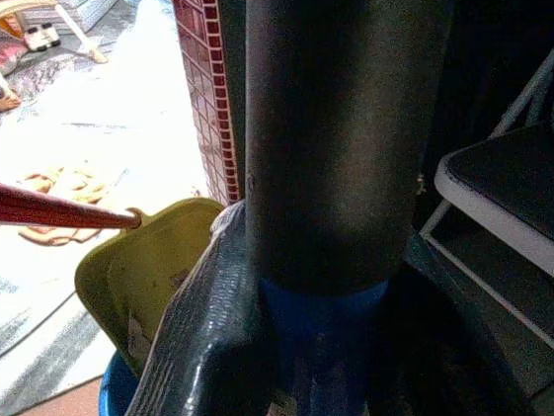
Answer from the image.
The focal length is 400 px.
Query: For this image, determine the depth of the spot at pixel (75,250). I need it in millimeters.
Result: 1102 mm
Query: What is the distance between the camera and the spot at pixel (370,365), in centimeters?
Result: 6.8 cm
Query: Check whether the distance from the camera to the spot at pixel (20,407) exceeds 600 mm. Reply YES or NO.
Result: YES
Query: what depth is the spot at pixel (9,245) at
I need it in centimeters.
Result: 113.0 cm
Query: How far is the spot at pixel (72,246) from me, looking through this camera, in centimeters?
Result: 111.2 cm
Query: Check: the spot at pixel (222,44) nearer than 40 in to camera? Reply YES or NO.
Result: YES
